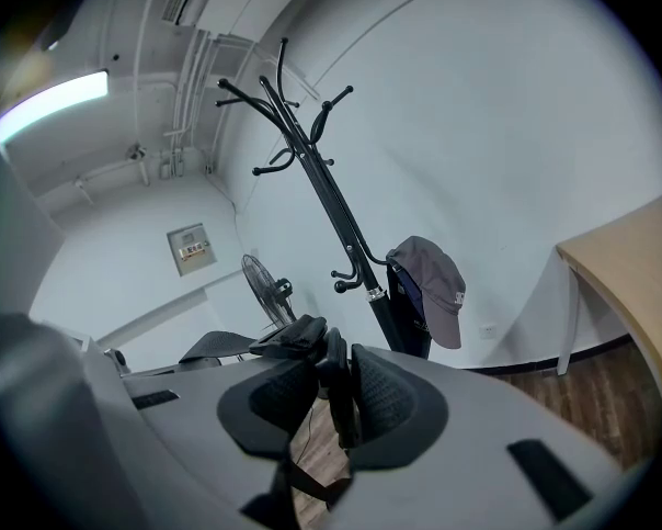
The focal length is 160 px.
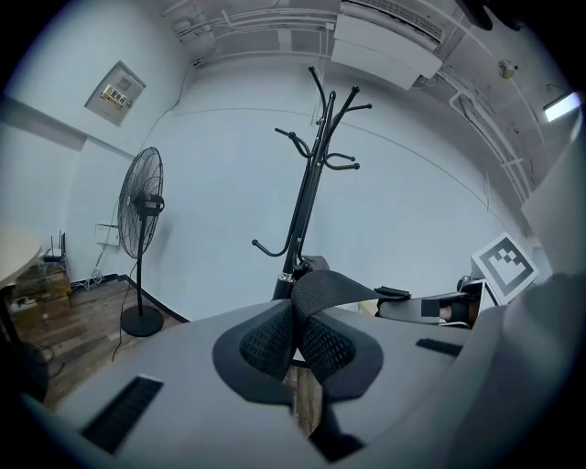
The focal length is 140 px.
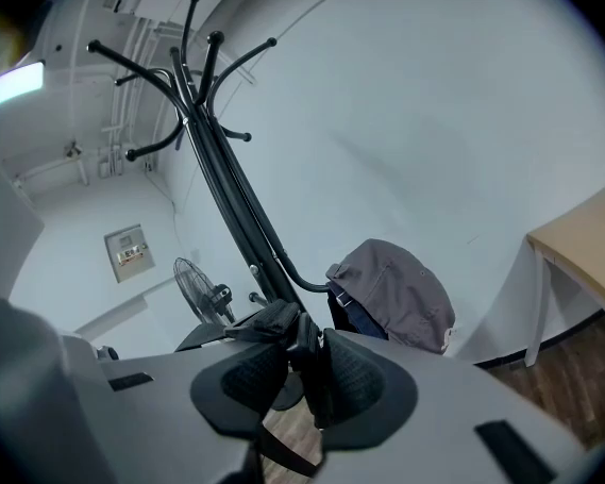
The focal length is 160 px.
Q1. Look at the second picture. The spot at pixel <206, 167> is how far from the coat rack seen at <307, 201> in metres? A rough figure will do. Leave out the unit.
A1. 1.2

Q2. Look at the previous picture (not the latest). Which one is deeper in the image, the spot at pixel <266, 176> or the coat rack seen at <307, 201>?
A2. spot at pixel <266, 176>

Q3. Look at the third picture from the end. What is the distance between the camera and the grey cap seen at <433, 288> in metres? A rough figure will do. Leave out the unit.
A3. 0.3

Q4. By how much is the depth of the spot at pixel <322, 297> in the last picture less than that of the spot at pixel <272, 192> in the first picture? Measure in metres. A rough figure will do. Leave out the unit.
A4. 0.6

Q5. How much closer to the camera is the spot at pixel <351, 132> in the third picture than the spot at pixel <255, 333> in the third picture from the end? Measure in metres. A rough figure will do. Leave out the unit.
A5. 1.5

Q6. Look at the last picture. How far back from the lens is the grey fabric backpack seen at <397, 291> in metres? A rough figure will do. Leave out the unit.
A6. 0.2

